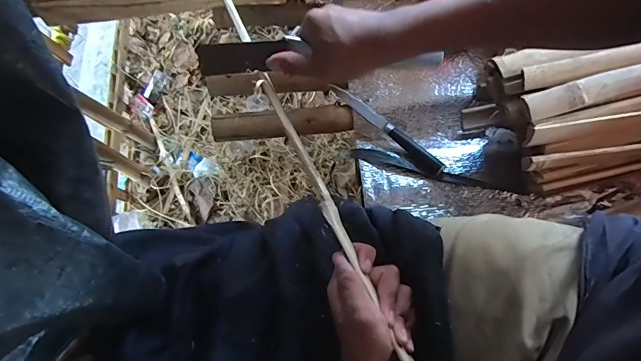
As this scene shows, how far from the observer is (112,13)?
2.100ft

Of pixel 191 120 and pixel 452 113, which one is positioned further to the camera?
pixel 191 120

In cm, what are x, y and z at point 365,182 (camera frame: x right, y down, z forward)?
(6.7, 0.3, 57.9)

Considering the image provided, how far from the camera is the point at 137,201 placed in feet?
3.769

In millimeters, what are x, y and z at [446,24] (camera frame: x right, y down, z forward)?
(117, -146, 359)

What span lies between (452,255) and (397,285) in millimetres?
64

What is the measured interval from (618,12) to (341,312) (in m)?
0.357

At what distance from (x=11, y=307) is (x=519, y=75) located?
0.607 metres

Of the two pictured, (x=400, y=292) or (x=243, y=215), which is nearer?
(x=400, y=292)

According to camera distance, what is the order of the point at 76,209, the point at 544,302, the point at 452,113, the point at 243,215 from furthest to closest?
the point at 243,215 → the point at 452,113 → the point at 76,209 → the point at 544,302

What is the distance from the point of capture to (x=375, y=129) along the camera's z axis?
24.36 inches

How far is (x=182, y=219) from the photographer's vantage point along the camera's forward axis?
108.1cm

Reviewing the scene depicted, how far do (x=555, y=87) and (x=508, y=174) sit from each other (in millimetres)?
149

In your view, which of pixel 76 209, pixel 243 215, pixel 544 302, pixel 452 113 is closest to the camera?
pixel 544 302

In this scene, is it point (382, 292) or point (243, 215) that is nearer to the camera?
point (382, 292)

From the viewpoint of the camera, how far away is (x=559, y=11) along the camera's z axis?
0.338m

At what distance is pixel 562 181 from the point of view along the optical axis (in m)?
0.496

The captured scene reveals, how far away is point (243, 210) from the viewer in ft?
3.578

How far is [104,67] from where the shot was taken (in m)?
1.404

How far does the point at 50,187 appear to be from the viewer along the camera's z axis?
416 millimetres

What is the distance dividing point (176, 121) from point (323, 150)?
1.488 feet

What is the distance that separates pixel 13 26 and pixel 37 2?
1.111 ft

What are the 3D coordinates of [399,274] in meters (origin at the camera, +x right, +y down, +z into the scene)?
(0.079, 0.094, 0.386)
